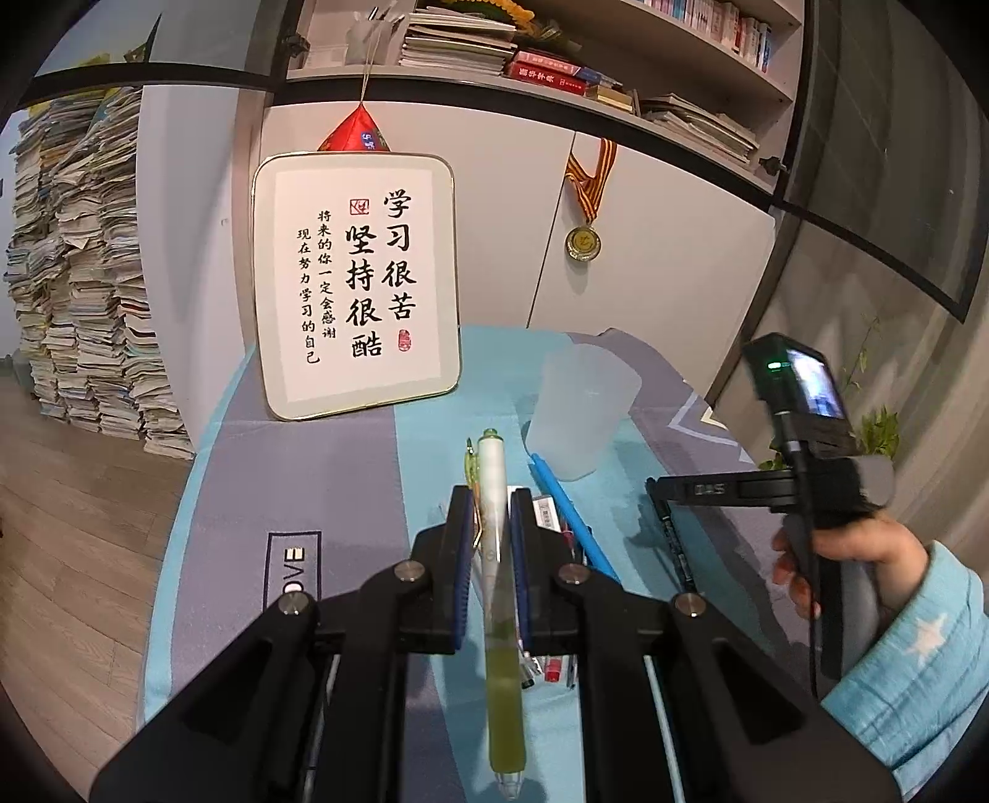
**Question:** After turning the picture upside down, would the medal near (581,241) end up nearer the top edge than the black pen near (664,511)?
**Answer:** No

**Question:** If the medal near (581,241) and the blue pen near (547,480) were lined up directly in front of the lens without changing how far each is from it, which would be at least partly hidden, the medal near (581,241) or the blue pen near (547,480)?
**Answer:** The medal

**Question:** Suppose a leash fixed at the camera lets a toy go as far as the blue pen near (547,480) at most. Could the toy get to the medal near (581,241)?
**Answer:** No

